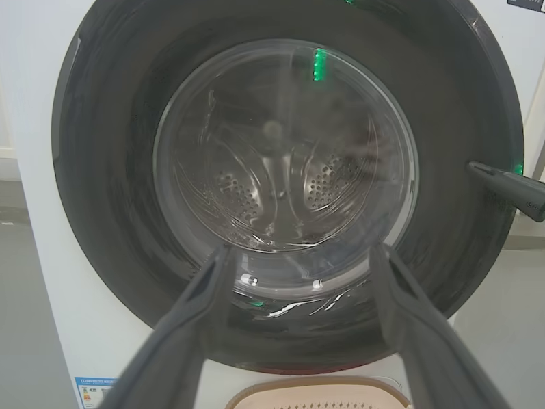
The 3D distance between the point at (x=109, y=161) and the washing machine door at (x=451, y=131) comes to 0.38 m.
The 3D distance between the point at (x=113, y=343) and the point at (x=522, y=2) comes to 0.69 m.
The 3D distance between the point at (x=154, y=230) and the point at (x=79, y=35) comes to 0.22 m.
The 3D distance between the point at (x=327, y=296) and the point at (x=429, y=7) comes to 0.35 m.
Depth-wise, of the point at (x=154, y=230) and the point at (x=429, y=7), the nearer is the point at (x=429, y=7).
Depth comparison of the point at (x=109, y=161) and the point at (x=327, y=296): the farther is the point at (x=327, y=296).
